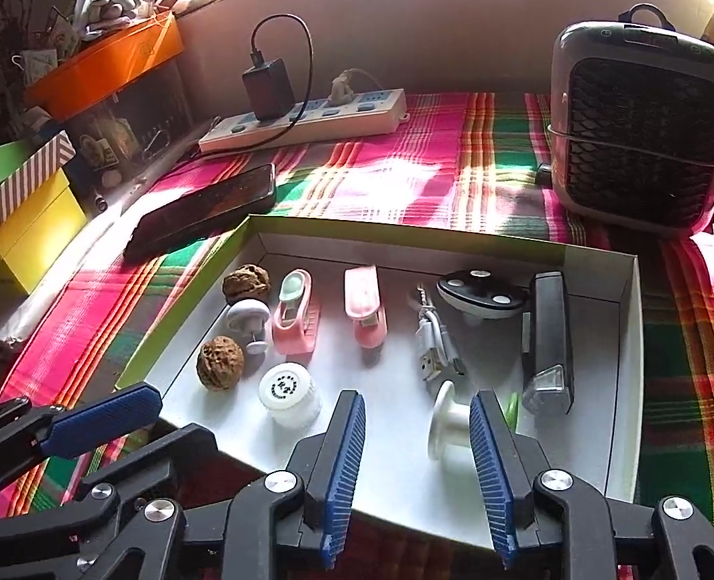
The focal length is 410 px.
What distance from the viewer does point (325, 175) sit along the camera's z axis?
36.4 cm

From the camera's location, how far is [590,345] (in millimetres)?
179

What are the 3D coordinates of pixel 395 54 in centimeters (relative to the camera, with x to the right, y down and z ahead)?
(4.2, -31.8, 48.7)

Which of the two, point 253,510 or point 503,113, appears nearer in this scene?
point 253,510

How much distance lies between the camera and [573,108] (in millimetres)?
196

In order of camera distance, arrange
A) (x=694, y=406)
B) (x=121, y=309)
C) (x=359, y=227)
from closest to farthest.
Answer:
(x=694, y=406), (x=359, y=227), (x=121, y=309)

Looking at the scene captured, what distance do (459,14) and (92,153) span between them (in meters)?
0.572

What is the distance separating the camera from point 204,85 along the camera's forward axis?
60.2 cm

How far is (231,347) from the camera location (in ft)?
0.694

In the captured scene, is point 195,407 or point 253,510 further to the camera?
point 195,407

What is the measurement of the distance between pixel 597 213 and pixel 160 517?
0.883 feet

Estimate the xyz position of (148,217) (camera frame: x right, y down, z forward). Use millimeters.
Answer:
(-223, -77, 391)

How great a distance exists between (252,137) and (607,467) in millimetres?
463

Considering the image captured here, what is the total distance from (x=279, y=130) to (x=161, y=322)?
0.966 feet

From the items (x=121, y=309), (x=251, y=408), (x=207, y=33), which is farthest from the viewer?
(x=207, y=33)

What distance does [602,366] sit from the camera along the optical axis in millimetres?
169

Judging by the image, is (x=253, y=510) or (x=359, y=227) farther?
(x=359, y=227)

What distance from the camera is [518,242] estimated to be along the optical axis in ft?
0.640

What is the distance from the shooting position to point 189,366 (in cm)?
23.6

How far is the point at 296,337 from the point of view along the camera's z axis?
211 mm

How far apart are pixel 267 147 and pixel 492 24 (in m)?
0.318

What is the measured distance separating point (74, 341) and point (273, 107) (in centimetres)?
32.8

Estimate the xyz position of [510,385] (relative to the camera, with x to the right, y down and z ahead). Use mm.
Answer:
(71, 44, 178)
